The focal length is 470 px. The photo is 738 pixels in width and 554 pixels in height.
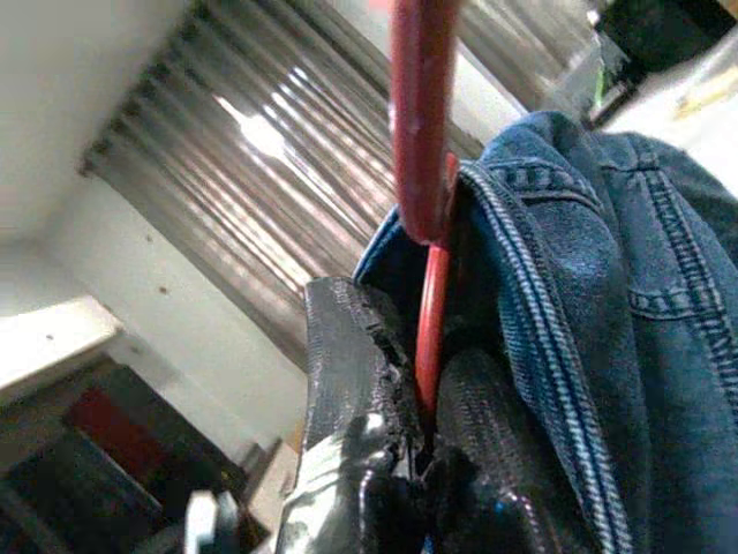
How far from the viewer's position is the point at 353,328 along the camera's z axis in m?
0.072

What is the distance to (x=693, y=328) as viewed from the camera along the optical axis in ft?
0.380

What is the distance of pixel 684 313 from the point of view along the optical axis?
11.9 centimetres

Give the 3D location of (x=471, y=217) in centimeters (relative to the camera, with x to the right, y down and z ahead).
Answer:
(1.9, -1.0, 8.7)

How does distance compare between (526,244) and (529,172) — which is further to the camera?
(529,172)

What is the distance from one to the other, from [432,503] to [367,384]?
0.68 inches

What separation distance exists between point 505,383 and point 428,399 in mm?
12

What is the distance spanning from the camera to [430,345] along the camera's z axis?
0.237 feet

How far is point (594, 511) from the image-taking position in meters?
0.070

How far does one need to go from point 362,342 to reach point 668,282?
100 millimetres

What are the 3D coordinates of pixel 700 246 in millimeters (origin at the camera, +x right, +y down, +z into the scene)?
(93, -7, 129)

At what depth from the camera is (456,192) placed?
0.085 m

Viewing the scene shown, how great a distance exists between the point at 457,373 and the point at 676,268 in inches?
3.65

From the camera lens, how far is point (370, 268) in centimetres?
10.0

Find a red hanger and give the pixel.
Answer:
(420, 139)

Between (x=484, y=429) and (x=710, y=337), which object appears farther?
(x=710, y=337)

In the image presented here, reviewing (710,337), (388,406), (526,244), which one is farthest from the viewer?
(710,337)

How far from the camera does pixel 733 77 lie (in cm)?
77.7
